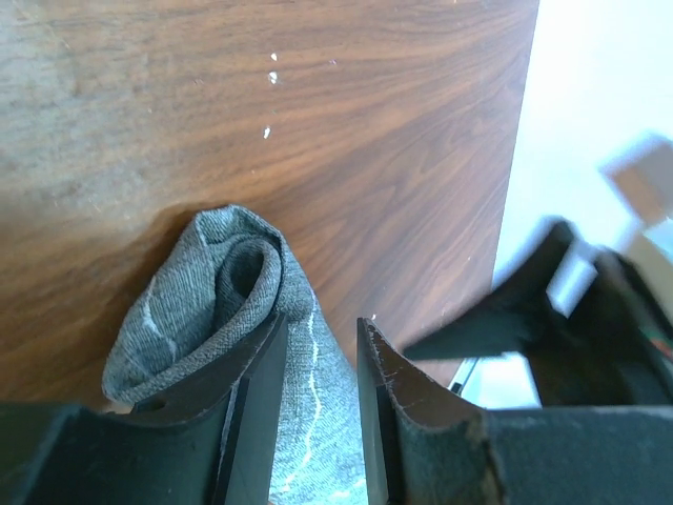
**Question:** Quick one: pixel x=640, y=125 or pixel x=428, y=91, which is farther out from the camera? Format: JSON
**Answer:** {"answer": "pixel x=640, y=125"}

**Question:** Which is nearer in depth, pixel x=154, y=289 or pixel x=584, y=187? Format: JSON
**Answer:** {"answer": "pixel x=154, y=289"}

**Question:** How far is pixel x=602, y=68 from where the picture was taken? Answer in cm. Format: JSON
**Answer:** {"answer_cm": 48.9}

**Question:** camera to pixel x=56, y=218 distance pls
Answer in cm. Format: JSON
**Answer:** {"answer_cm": 10.0}

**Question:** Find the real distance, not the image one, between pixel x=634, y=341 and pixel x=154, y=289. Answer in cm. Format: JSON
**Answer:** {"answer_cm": 17.5}

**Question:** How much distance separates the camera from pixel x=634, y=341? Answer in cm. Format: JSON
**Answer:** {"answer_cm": 15.8}

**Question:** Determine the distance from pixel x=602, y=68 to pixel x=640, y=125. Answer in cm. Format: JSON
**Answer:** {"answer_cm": 8.4}

